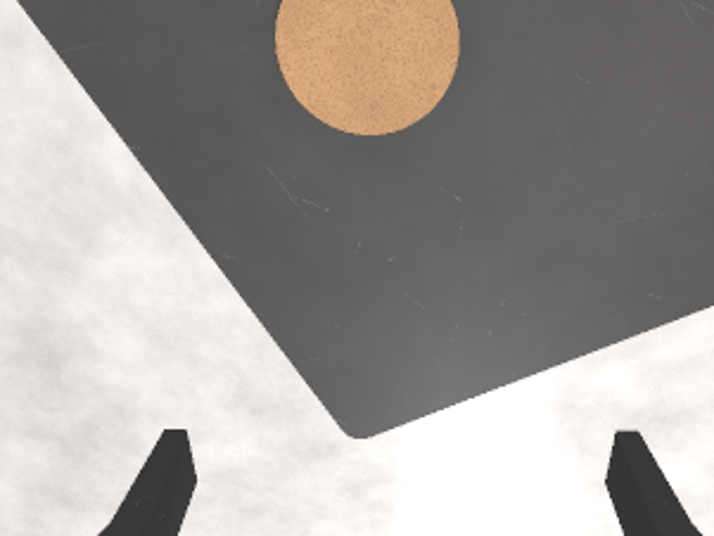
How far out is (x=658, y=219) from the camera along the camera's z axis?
390 mm

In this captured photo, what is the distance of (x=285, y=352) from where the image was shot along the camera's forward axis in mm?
462

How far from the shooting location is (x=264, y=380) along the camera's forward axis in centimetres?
47.7

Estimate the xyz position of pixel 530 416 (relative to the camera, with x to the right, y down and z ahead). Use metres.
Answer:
(0.128, 0.109, 0.473)

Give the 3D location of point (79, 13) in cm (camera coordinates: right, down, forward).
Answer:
(-14.8, -13.7, 36.2)

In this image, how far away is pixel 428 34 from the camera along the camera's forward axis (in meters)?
0.347

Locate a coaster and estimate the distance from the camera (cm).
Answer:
(366, 39), 35.1 cm

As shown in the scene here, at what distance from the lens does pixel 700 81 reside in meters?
0.349

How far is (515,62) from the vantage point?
353 mm

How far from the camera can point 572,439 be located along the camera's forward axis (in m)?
0.481

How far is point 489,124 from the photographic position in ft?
1.217
